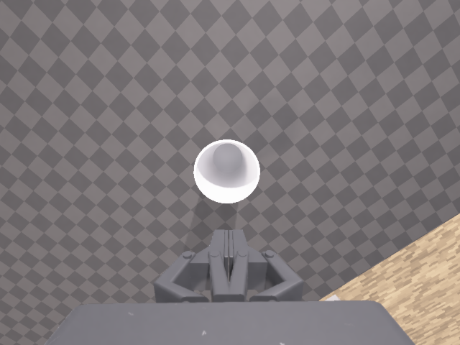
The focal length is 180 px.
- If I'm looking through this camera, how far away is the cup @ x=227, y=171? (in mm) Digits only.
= 355
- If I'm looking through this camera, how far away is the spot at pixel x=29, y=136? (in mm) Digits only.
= 341
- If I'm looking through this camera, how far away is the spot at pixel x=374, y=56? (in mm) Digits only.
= 305
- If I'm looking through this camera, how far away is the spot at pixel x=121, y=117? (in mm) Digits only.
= 331
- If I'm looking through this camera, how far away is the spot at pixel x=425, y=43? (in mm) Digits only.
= 300
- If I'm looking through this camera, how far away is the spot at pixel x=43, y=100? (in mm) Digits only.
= 324
